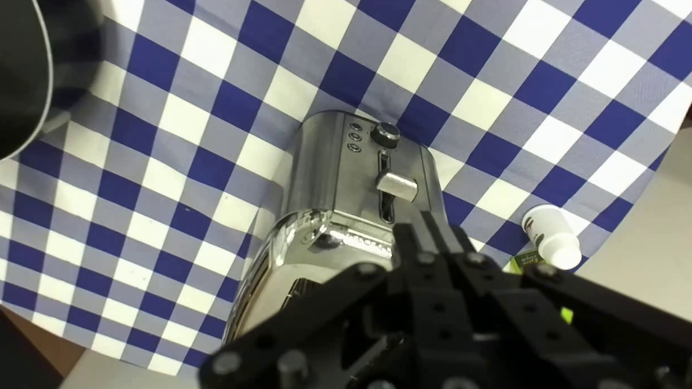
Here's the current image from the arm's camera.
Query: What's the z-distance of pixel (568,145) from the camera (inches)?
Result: 16.5
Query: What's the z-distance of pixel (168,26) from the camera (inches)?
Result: 14.8
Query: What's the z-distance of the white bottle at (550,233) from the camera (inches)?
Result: 16.6
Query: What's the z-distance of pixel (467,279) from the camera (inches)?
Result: 4.6
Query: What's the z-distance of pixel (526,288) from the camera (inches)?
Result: 4.4
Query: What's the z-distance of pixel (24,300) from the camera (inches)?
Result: 22.5
